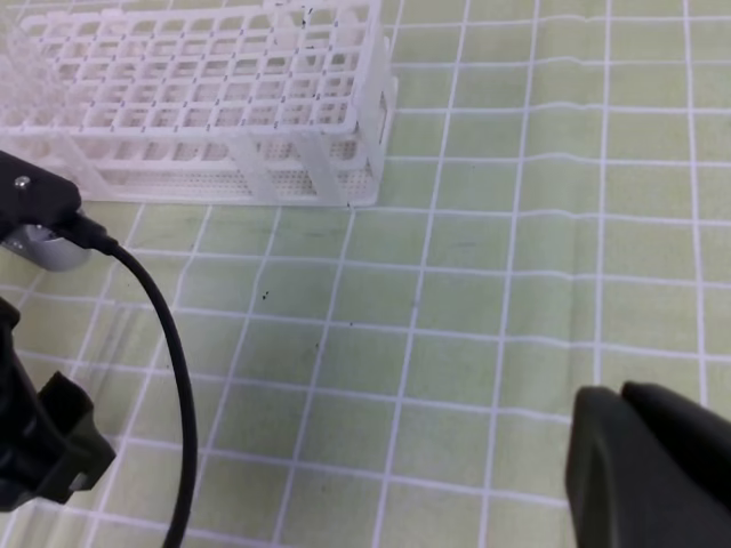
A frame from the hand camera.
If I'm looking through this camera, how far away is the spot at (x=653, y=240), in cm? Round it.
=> Depth: 37cm.
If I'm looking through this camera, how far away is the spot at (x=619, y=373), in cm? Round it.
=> Depth: 34cm.
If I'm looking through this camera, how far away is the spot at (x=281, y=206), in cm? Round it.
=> Depth: 43cm.
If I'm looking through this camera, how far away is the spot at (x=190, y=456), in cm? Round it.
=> Depth: 36cm.
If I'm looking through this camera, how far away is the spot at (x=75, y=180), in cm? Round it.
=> Depth: 45cm.
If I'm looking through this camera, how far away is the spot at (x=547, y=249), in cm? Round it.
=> Depth: 38cm.
